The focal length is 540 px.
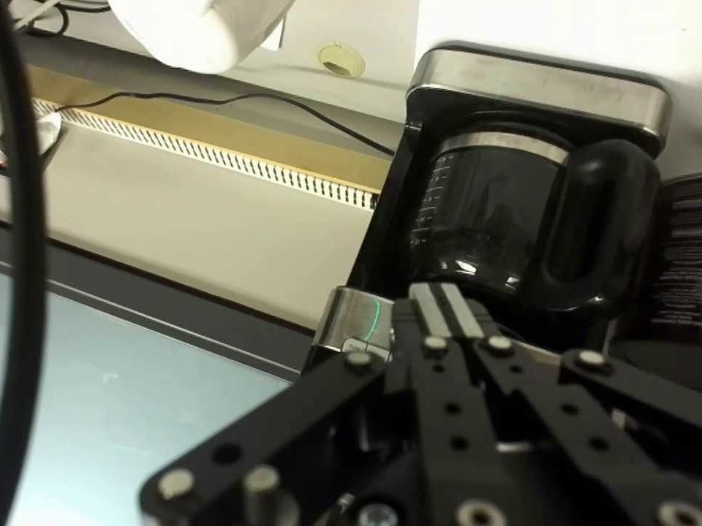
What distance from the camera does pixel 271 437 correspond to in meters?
0.097

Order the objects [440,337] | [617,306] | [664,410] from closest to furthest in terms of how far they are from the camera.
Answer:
[664,410]
[440,337]
[617,306]

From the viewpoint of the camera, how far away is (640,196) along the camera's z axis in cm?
37.5

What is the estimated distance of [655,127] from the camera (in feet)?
1.291

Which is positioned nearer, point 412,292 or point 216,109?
point 412,292

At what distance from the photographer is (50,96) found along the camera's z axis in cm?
88.7

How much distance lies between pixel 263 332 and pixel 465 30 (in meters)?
0.534

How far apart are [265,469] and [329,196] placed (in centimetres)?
76.8

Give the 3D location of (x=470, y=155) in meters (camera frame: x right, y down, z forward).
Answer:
(0.094, -0.085, 0.427)

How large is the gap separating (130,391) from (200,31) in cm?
65.9

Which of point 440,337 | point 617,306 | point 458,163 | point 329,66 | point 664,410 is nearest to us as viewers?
point 664,410

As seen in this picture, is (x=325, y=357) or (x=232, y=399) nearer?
(x=325, y=357)

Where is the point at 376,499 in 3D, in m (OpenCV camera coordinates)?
(0.004, 0.038, 0.087)

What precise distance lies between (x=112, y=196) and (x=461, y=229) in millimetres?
695

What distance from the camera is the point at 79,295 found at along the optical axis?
853 mm

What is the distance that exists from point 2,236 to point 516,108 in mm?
875

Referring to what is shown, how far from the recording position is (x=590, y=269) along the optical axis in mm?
377

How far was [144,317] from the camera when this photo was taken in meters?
0.833

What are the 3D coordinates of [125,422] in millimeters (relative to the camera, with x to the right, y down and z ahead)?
(-368, 261, 867)

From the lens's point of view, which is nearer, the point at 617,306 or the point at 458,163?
the point at 617,306

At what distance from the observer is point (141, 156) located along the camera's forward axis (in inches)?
35.95

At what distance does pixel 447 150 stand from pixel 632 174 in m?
0.139

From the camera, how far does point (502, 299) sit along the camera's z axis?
398 mm
